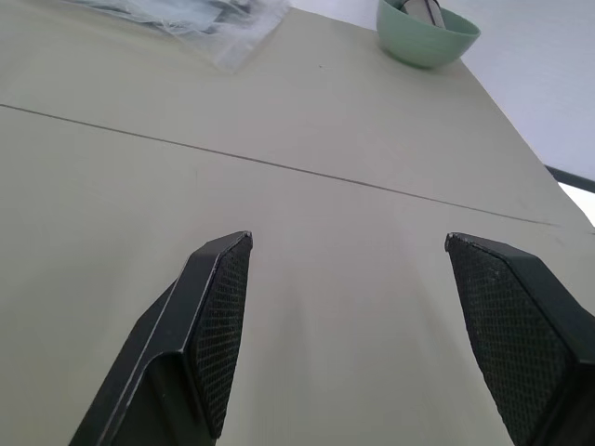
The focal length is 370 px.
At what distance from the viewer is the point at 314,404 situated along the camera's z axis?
0.133 metres

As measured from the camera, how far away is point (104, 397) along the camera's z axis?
0.173 feet

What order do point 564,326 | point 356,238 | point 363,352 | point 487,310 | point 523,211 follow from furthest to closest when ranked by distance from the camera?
point 523,211
point 356,238
point 363,352
point 487,310
point 564,326

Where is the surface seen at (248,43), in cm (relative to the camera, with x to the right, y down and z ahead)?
(-4.8, -19.7, 39.9)

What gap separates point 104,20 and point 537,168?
46.4 centimetres

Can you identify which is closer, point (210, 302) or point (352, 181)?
point (210, 302)

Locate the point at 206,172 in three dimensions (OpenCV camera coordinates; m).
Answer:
(-0.055, -0.032, 0.233)

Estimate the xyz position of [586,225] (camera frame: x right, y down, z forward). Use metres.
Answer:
(0.266, 0.002, 0.329)

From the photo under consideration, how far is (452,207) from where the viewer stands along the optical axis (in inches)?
11.21

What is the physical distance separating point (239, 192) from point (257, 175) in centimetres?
2.5

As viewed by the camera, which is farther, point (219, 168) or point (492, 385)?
point (219, 168)

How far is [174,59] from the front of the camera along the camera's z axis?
32.6 centimetres

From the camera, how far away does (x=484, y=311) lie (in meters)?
0.080

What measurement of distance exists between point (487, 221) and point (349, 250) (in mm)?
141

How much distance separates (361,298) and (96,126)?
0.198 m

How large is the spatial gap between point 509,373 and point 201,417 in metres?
0.058

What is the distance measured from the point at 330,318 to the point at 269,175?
117mm

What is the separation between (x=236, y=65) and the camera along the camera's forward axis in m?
0.354

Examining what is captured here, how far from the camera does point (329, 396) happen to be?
0.137 m

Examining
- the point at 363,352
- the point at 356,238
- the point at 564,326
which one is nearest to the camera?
the point at 564,326

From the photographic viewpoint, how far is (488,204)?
303mm

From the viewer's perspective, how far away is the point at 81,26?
12.71 inches
